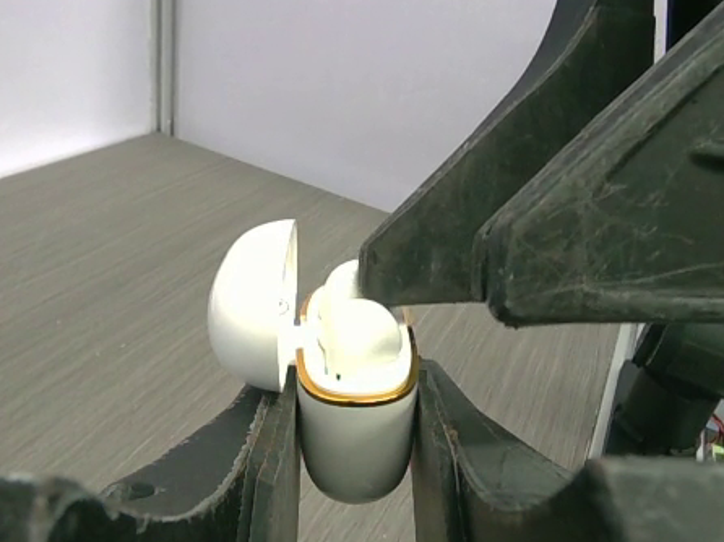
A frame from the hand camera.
| 3D distance between the white earbud at (357, 336) and the white charging case at (354, 429) | 0.7 inches. |
| 3D distance between the spot at (142, 167) and the spot at (495, 474) | 33.0 inches. |
| 3D distance between the spot at (101, 176) and the spot at (448, 141) | 17.2 inches. |
| 3D distance between the spot at (445, 471) and the spot at (611, 385) | 21.7 inches. |
| camera-to-white charging case at (354, 429) distance | 4.3 inches. |
| the white earbud at (357, 336) depth value | 4.6 inches. |
